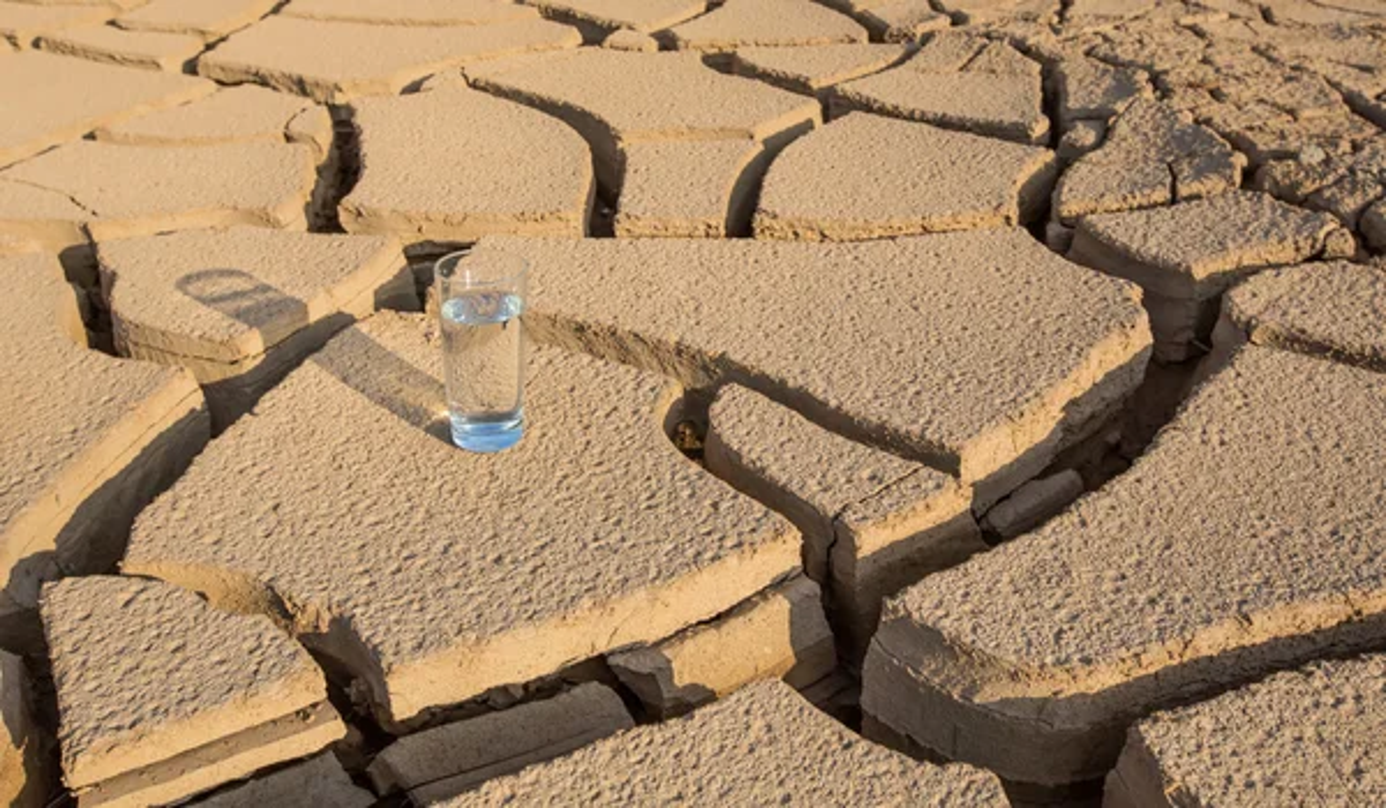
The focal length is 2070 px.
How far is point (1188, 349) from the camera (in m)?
1.52
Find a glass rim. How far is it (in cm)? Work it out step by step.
Pixel: (481, 252)
Endpoints: (435, 266), (527, 268)
Span in the image = √((527 − 435)² + (268 − 266)²) = 92 px
True span ≈ 6.8 cm
Distance from the camera = focal length × true span / span in the image = 2070 × 6.8 / 92 = 153.0 cm
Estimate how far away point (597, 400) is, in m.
1.39
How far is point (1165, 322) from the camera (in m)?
1.53
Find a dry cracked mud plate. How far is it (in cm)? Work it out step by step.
Pixel: (460, 520)
Endpoints: (151, 506), (798, 539)
Span in the image = √((798 − 151)² + (539 − 506)²) = 648 px
True span ≈ 39.9 cm
Distance from the camera = focal length × true span / span in the image = 2070 × 39.9 / 648 = 127.5 cm
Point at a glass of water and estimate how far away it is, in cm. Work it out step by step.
Pixel: (483, 347)
Endpoints: (479, 250), (488, 451)
Span in the image = √((488 − 479)² + (451 − 250)²) = 201 px
True span ≈ 13.0 cm
Distance from the camera = focal length × true span / span in the image = 2070 × 13.0 / 201 = 133.9 cm
